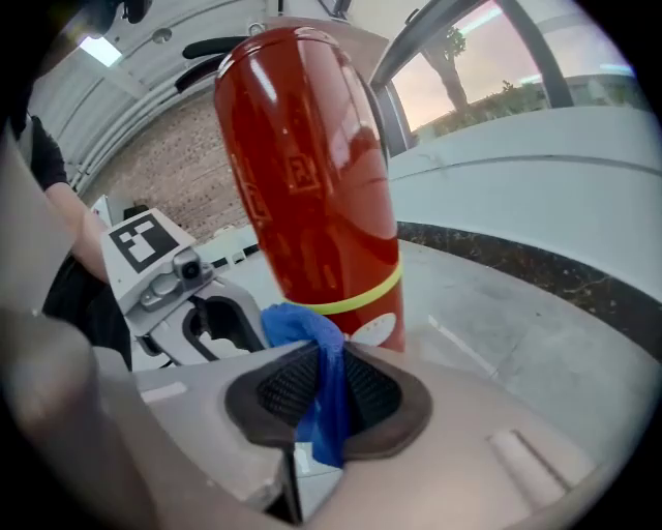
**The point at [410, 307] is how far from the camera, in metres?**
Estimated at 0.332 m.

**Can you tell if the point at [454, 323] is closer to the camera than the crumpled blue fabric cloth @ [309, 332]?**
No

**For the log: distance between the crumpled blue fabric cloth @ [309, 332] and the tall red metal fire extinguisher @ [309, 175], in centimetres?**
That's roughly 10.3 cm.

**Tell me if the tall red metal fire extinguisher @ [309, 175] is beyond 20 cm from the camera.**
No

